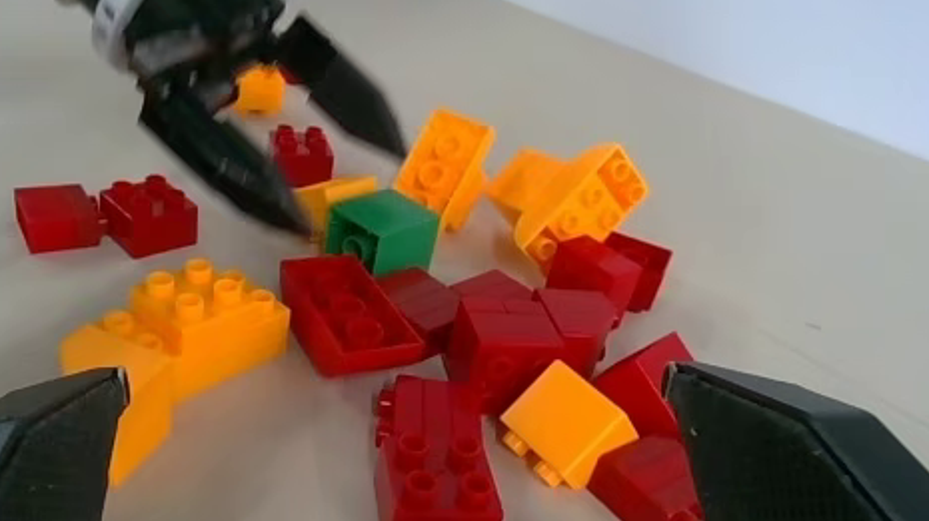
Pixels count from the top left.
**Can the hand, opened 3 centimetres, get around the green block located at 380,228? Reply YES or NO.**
NO

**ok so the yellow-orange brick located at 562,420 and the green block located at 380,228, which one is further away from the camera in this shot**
the green block

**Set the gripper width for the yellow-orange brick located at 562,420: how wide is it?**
3.1 centimetres

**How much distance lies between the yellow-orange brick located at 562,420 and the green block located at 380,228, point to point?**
11.0 centimetres

